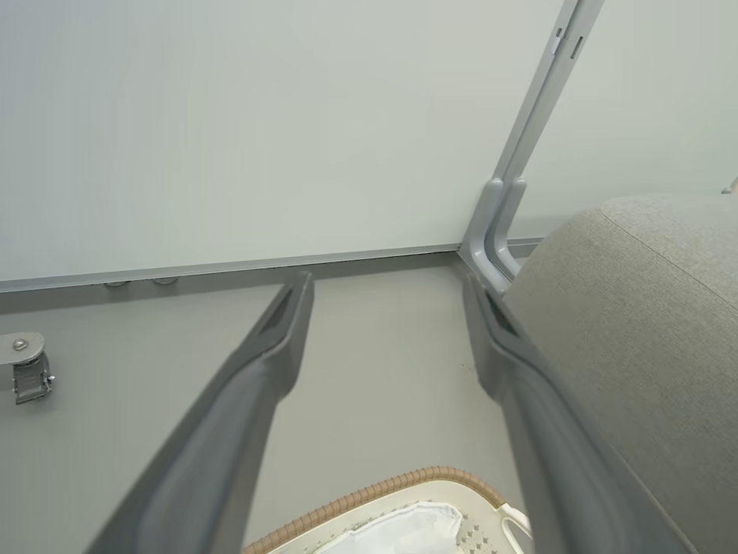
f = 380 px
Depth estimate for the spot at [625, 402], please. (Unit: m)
The camera is 0.43 metres from the spot at [625, 402].
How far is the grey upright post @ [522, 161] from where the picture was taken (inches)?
I'd estimate 28 inches.
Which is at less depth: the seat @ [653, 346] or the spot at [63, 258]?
The seat @ [653, 346], by the look of it.
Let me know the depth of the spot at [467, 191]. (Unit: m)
The camera is 0.71 metres from the spot at [467, 191].
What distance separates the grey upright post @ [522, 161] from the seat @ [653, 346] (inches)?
Estimated: 17 inches.
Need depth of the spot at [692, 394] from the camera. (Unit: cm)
That's 36 centimetres.
